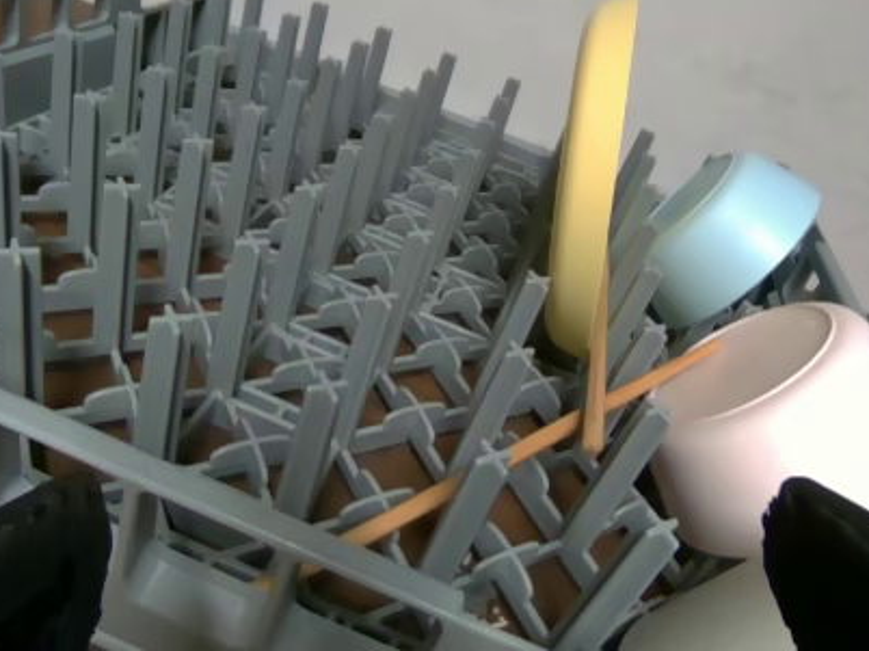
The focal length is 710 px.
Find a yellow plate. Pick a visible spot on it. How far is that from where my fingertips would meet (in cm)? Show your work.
Where the fingertips would meet: pixel (432, 511), depth ≈ 9.5 cm
Yellow plate: pixel (591, 150), depth ≈ 27.4 cm
Forward = object depth − fingertip depth = 27.4 − 9.5 = 17.9 cm
Right of the fingertips ≈ 6.0 cm
Down from the fingertips ≈ -7.8 cm
Total distance = √(forward² + right² + down²) = √(17.9² + 6.0² + (-7.8)²) = 20.4 cm
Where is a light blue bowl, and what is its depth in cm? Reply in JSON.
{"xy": [733, 219], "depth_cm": 37.8}
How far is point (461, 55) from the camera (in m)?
0.594
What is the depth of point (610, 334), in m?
0.345
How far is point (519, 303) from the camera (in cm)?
31.0
